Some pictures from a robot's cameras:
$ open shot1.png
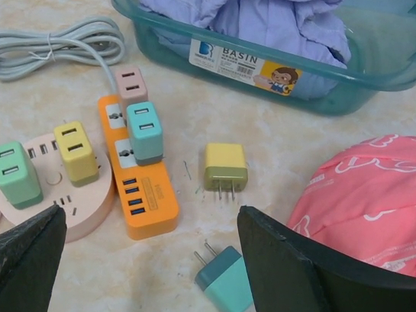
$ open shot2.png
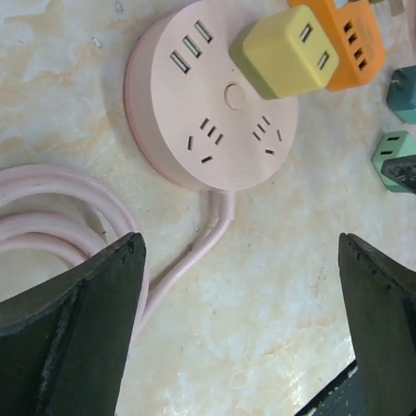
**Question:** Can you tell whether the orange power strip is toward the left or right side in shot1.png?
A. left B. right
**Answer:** A

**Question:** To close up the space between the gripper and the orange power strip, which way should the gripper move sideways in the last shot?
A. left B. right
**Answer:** B

